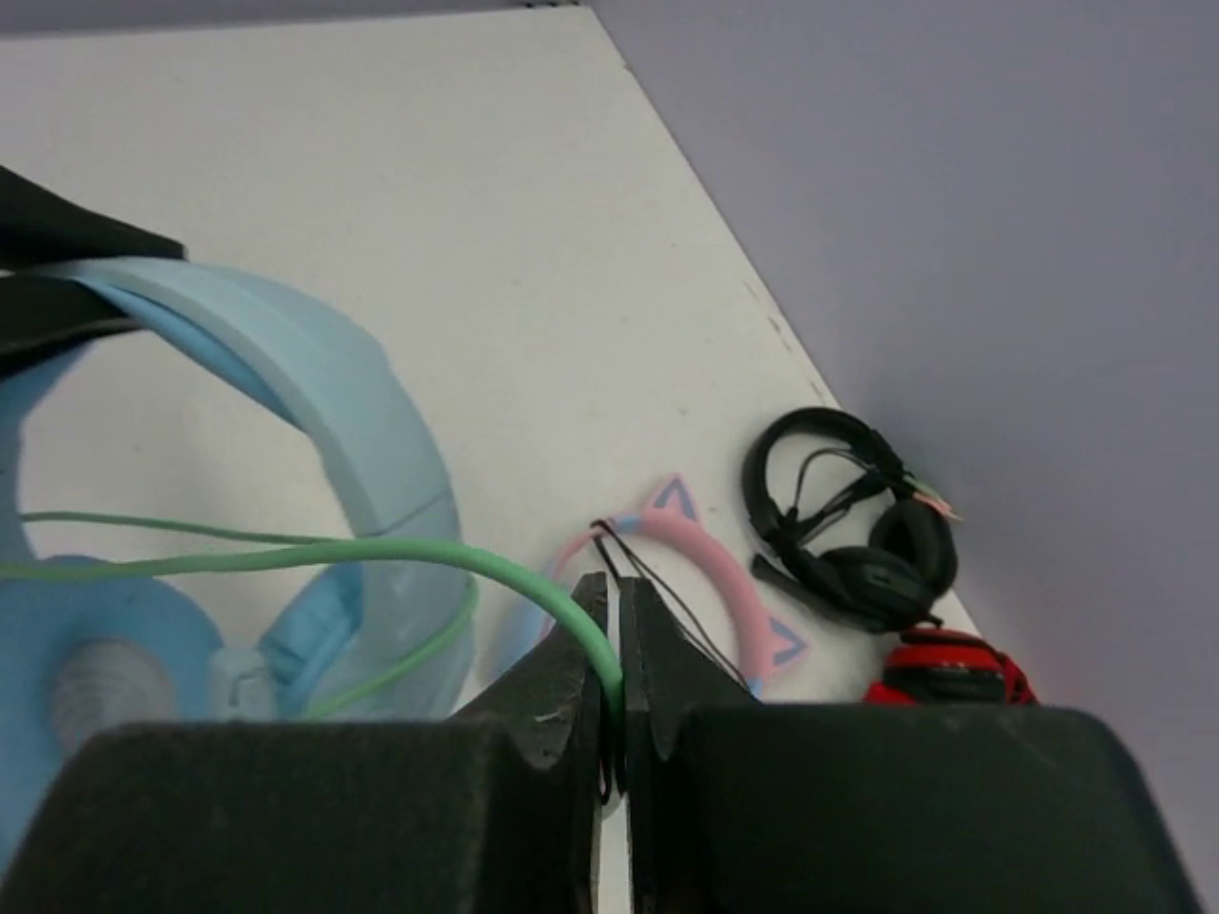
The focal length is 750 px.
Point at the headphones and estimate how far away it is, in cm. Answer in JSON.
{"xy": [882, 585], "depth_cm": 56.6}
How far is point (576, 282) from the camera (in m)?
0.66
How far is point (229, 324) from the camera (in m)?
0.19
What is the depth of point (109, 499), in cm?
46.6
